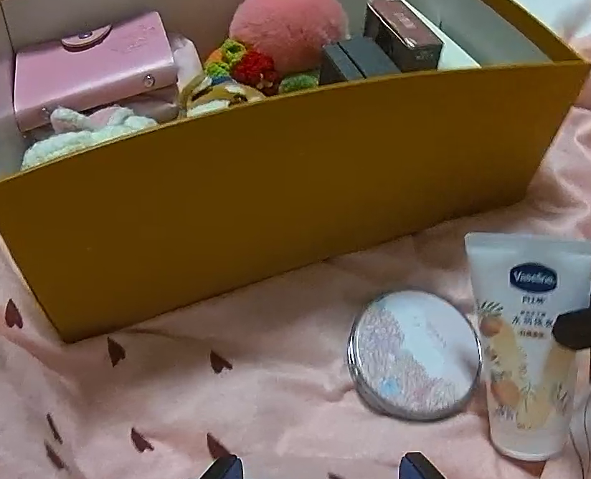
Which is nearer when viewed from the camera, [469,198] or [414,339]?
[414,339]

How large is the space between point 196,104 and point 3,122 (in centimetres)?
10.5

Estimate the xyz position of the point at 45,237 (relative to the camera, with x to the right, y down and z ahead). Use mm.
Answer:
(-98, -4, 195)

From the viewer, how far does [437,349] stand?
26.7 centimetres

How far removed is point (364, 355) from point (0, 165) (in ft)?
0.637

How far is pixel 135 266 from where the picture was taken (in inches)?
9.20

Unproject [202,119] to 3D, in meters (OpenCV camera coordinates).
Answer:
(-0.033, -0.044, 0.189)

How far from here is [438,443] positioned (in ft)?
0.798

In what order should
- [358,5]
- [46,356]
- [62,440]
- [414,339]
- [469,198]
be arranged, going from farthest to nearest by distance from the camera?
[358,5] → [469,198] → [414,339] → [46,356] → [62,440]

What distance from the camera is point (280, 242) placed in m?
0.267

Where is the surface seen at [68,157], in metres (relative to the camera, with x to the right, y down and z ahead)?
(-0.079, -0.031, 0.175)

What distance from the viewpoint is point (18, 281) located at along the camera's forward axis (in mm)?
243

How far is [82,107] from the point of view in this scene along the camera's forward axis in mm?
305

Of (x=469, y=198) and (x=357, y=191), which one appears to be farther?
(x=469, y=198)

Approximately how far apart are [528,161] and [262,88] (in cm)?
17.6

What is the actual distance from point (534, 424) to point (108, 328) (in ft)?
0.706

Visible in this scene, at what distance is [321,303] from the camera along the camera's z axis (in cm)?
28.3

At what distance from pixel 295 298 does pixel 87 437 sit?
0.421ft

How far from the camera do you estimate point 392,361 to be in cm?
26.1

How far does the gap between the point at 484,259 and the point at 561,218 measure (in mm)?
131

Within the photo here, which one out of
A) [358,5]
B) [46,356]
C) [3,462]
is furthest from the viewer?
[358,5]

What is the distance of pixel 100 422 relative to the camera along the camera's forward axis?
0.778ft

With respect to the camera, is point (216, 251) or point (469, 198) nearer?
point (216, 251)
